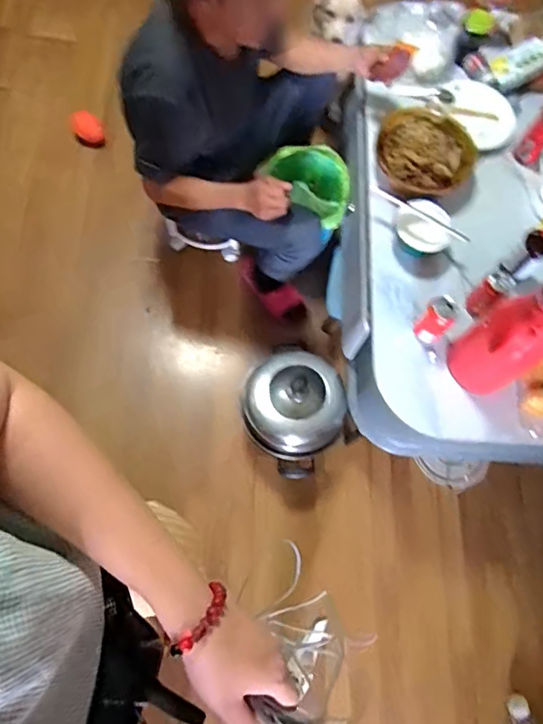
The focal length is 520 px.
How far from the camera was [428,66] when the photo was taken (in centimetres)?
141.3

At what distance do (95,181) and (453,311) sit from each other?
128.6 centimetres

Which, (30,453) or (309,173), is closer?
(30,453)

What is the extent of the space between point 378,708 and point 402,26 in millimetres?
1889

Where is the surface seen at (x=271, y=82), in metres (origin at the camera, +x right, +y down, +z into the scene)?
(0.001, -0.749, 1.400)

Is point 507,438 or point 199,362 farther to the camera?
point 199,362

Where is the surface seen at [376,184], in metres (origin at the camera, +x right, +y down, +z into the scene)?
(0.250, -0.421, 1.240)

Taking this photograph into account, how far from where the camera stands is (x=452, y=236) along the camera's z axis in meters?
1.231

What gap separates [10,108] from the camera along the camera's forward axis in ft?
5.964

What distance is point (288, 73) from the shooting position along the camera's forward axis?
140.0 cm

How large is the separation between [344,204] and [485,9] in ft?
2.088

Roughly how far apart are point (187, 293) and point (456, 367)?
91.5 centimetres

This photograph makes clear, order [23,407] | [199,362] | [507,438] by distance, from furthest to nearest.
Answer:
[199,362]
[507,438]
[23,407]

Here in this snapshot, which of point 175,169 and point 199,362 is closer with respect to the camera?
point 175,169

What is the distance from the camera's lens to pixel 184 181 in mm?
1220

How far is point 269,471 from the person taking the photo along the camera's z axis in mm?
1528

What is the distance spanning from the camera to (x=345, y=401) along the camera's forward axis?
4.431 feet

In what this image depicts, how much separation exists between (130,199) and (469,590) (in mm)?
1585

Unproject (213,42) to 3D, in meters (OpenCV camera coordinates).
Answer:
(-0.119, -0.661, 1.081)

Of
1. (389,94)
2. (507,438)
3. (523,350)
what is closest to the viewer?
(523,350)

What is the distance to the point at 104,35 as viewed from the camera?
1.935m

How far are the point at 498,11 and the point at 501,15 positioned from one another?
13 mm

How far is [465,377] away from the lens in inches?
42.75
